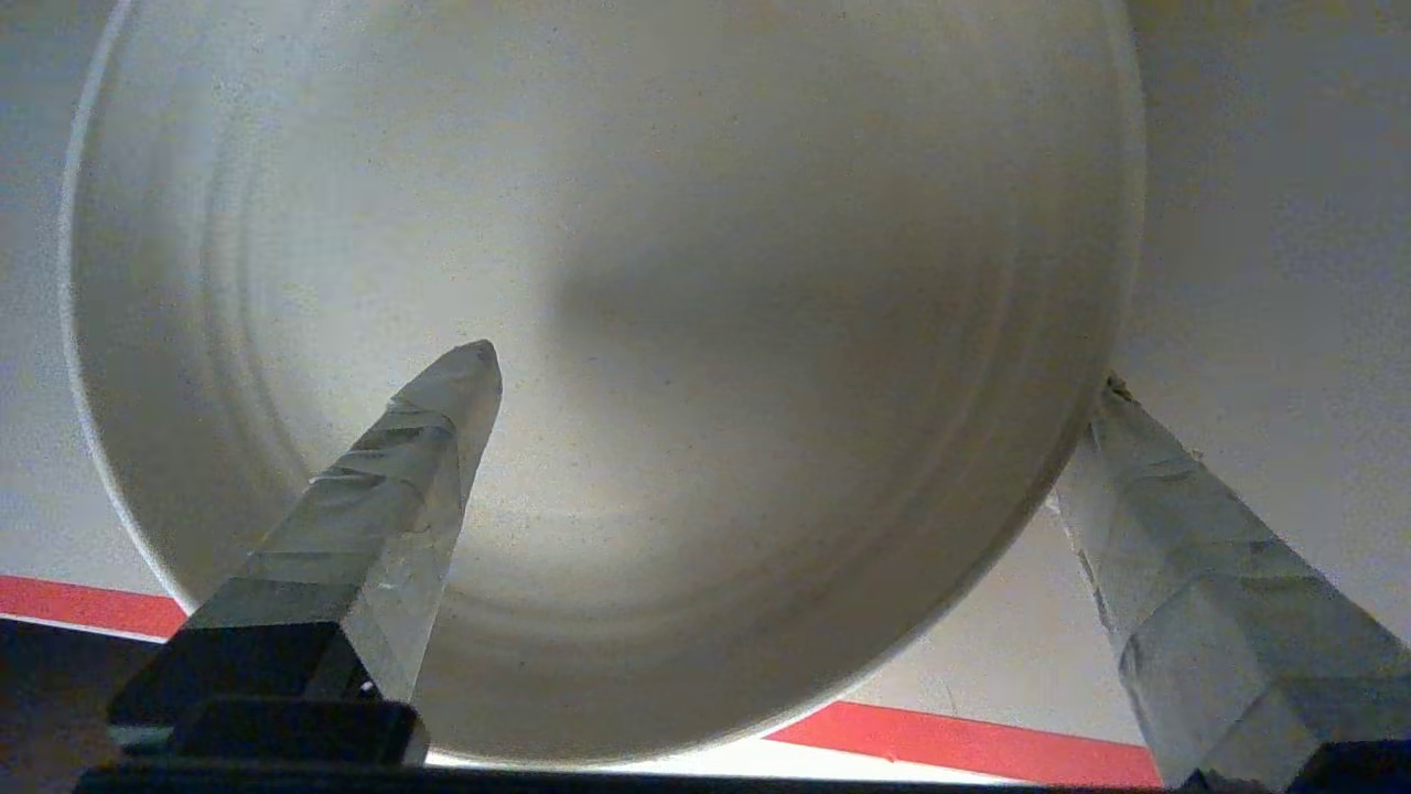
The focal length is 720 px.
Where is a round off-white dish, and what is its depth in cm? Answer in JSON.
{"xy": [618, 363], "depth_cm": 14.8}
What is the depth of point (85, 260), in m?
0.145
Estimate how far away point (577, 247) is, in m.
0.151
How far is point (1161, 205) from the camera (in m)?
0.131
